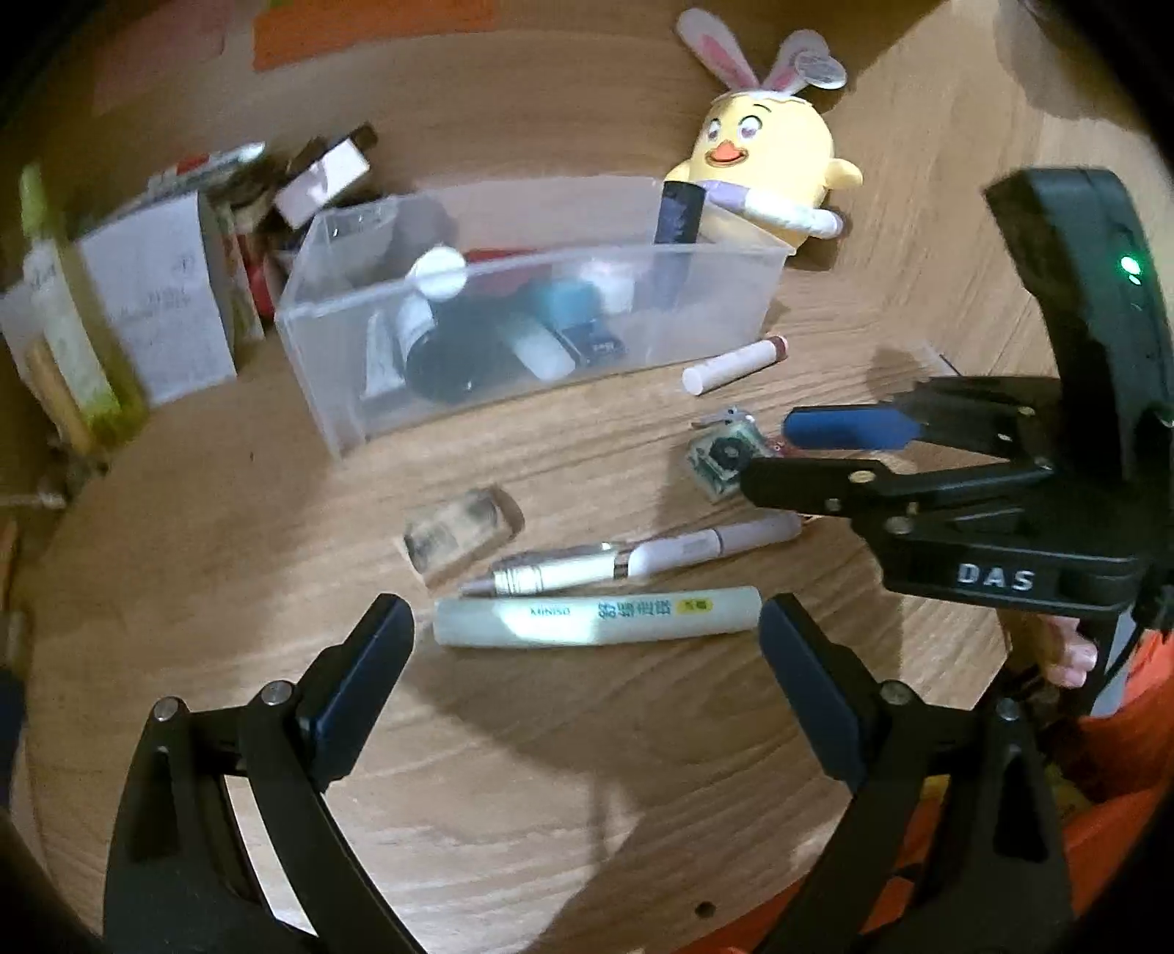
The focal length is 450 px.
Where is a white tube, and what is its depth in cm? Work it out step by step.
Position in the image: (633, 617)
Endpoints: (596, 597), (598, 645)
Apparent size = sqrt((598 - 596)**2 + (645 - 597)**2) = 48 px
Actual size ~ 1.5 cm
Depth = focal length * actual size / apparent size = 450 * 1.5 / 48 = 14.1 cm
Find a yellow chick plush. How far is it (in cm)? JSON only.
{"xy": [764, 160], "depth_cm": 29.3}
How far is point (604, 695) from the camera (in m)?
0.13
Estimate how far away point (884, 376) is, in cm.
26.8
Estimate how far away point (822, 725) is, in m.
0.07
